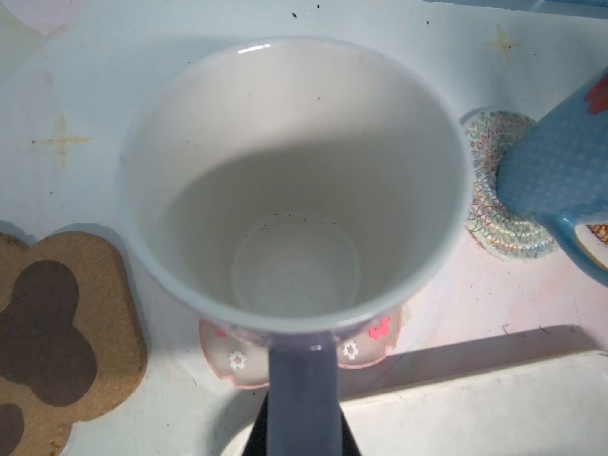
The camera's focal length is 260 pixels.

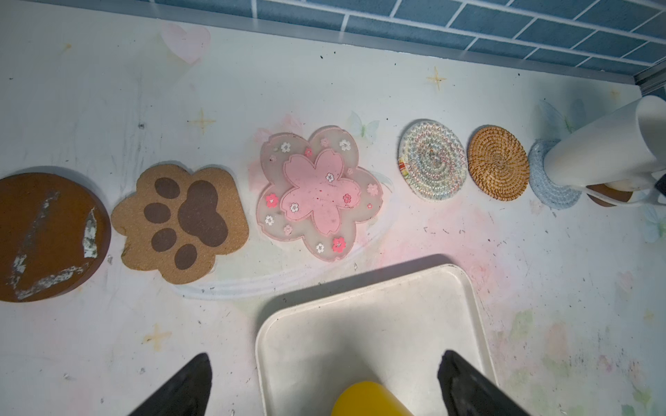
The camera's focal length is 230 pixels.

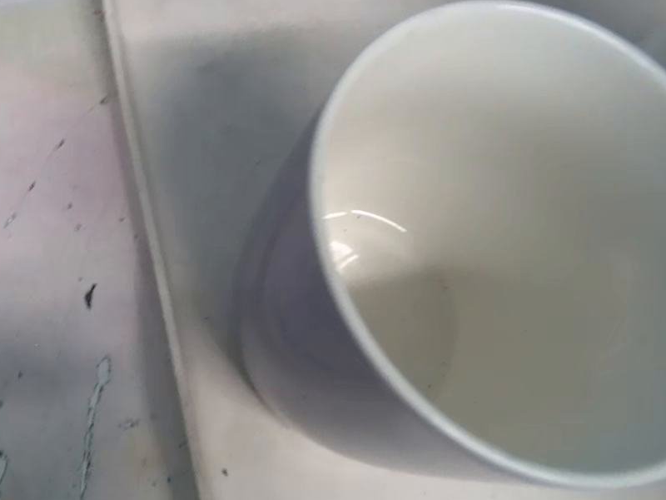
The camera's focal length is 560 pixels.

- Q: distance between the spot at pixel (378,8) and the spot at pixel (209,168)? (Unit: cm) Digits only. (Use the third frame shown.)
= 9.4
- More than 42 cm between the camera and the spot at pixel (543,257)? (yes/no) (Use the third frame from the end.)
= no
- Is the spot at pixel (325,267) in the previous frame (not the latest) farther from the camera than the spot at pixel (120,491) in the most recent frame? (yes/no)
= yes
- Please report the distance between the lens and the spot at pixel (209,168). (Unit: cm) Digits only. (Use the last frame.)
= 18.9
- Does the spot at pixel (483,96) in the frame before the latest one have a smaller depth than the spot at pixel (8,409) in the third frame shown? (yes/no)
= no
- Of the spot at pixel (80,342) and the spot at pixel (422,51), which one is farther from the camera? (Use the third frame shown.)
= spot at pixel (80,342)
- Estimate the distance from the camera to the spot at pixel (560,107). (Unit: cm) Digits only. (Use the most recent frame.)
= 15.2
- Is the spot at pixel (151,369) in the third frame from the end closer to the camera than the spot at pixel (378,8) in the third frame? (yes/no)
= yes
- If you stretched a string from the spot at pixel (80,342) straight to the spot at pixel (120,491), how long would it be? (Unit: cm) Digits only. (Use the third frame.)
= 4.3
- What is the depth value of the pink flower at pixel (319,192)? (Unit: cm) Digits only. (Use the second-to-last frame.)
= 28.3
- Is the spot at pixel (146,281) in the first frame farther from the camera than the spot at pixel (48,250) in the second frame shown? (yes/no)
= no
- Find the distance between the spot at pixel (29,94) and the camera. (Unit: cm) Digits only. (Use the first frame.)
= 14.9
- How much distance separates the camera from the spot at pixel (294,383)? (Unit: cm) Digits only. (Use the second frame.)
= 24.9
